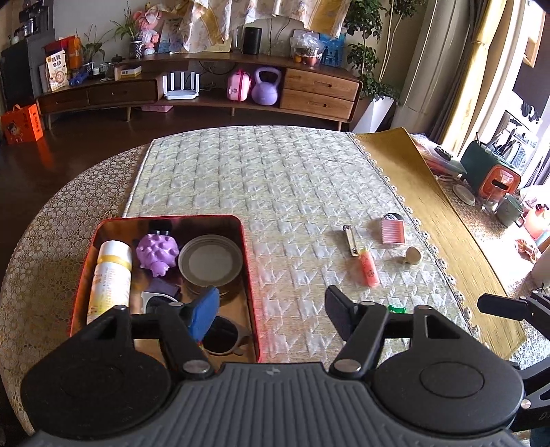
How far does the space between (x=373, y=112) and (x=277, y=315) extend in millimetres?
1718

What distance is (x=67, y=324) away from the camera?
0.226 meters

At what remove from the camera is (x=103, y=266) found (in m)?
0.234

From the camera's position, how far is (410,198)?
50.9cm

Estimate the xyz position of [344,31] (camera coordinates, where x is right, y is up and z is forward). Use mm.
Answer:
(491, 1344, 1312)

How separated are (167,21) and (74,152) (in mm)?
1122

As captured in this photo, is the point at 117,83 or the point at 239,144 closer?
the point at 239,144

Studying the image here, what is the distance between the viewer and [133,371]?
5.3 centimetres

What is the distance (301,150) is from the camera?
0.563 meters

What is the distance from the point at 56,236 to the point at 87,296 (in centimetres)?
18.8

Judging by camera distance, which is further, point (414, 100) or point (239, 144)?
point (414, 100)

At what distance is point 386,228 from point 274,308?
0.236 meters

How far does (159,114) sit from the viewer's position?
1.668 meters

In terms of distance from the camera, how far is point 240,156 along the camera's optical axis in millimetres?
508

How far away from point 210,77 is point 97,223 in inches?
68.32

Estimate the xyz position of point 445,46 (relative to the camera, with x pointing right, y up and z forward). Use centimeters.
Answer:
(115.5, 121.7, 108.3)

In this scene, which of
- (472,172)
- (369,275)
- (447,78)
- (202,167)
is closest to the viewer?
(369,275)

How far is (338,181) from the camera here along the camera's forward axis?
1.643 feet

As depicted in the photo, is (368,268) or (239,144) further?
(239,144)

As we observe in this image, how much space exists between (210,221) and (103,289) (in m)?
0.148

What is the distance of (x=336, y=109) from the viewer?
5.176 ft

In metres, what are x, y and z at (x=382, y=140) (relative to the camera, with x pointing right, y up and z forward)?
(0.319, 0.255, 0.664)

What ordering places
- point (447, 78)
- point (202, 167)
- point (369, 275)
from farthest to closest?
point (447, 78)
point (202, 167)
point (369, 275)
